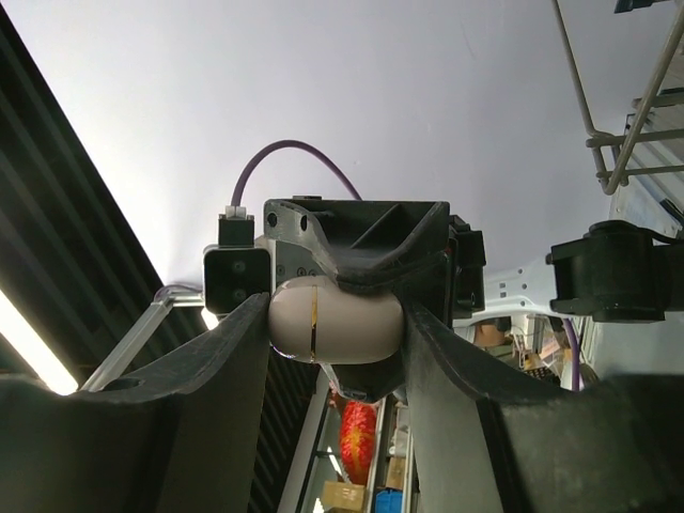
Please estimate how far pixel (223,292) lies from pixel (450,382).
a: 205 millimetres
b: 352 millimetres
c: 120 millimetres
a
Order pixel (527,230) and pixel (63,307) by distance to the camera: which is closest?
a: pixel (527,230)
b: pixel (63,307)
a
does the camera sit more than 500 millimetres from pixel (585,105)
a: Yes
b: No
b
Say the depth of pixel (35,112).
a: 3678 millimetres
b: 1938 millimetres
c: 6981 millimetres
b
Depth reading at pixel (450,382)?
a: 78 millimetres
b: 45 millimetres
a
